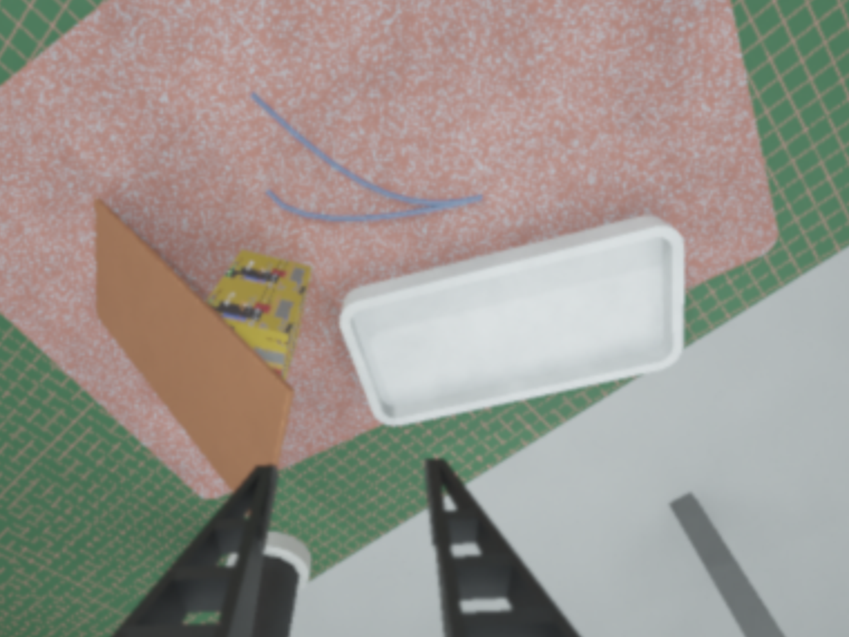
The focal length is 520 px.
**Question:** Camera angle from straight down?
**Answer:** 29°

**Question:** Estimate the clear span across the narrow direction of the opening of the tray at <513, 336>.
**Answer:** 4.3 in

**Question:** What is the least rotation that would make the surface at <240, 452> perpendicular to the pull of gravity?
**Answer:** 45°

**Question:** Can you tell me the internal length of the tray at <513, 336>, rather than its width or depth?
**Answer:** 9.5 in

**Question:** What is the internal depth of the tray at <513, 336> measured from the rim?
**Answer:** 0.7 in

